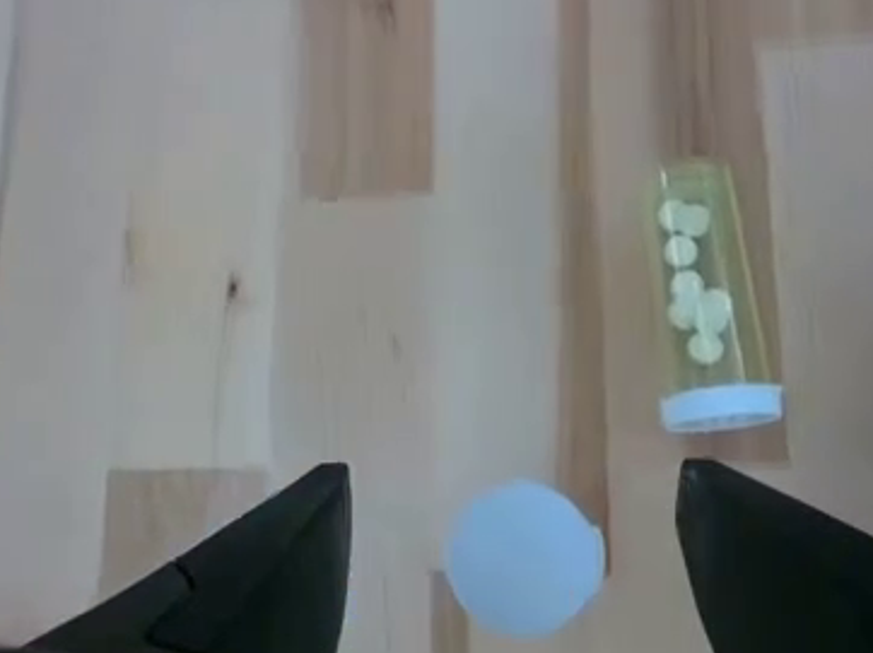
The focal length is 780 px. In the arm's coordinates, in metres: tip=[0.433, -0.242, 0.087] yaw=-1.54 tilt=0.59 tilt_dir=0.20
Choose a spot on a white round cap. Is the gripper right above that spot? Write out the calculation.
White round cap: pixel (522, 548)
Spot straight below the gripper: (519, 506)
Offset right in the picture: about 0.001 m
Offset up in the picture: about -0.007 m
Picture right, in the arm's axes = (cos(yaw), sin(yaw)) = (cos(-1.54), sin(-1.54)) = (0.031, -1.000)
Picture up, in the arm's axes = (-sin(yaw), cos(yaw)) = (1.000, 0.031)
Move = offset right * picture right + offset up * picture up = 0.001 * (0.031, -1.000) + (-0.007) * (1.000, 0.031) = (-0.007, -0.001) m
New position = tip + move = (0.433, -0.242) + (-0.007, -0.001) = (0.426, -0.243) m
Distance to move = sqrt((-0.007)^2 + (-0.001)^2) = 0.007 m
Lined up (within 0.02 m)? 0.007 < 0.02, so yes
